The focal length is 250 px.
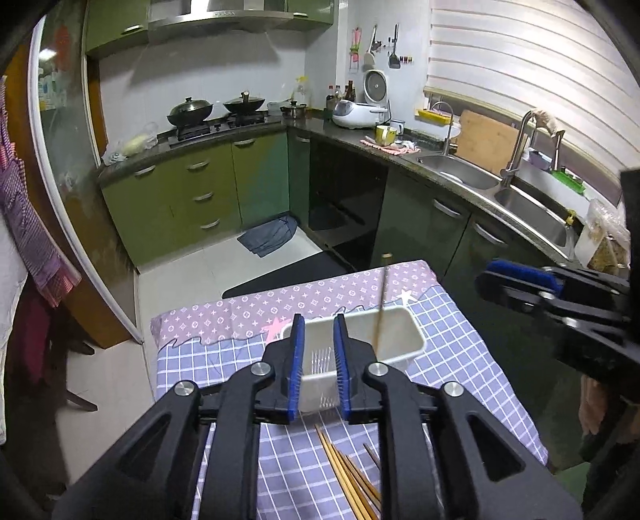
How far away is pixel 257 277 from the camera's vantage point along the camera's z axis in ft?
4.96

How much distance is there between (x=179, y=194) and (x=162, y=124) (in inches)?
26.39

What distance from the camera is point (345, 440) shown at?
0.910ft

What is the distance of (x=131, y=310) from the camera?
3.660ft

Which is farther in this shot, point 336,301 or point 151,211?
point 151,211

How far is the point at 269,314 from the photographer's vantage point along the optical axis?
443 mm

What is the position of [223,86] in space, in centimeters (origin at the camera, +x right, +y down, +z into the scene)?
(-73.1, -136.3, 145.5)

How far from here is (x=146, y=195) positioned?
1.19 metres

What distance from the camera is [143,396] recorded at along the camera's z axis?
0.85 meters

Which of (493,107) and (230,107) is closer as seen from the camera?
(493,107)

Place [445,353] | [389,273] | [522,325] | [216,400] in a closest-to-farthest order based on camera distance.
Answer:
[216,400] → [445,353] → [389,273] → [522,325]

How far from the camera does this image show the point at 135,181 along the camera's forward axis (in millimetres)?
1095

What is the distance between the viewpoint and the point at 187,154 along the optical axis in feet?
3.97

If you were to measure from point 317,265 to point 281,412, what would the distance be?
1545 millimetres

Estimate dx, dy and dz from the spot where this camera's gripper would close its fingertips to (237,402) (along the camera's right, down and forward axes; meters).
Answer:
(-0.023, 0.007, -0.069)

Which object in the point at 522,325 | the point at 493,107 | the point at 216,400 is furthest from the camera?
the point at 493,107

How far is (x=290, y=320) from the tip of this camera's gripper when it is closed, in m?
0.32

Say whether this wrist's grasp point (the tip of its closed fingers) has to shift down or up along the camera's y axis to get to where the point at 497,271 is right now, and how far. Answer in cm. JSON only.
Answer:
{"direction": "up", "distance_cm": 2.8}

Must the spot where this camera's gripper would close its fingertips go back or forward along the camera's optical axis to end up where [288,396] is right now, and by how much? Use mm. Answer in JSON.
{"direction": "back", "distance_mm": 60}

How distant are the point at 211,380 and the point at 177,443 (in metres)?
0.35

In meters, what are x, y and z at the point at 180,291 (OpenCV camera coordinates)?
(-0.875, 0.188, 1.397)

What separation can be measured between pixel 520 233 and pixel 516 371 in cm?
55.3

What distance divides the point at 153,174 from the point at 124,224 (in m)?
0.38

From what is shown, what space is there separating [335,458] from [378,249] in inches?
41.52

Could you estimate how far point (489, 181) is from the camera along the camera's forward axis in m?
0.86

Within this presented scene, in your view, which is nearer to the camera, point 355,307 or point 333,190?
point 355,307

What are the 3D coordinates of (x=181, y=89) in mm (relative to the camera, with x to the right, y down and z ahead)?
(-1006, -1276, 1278)
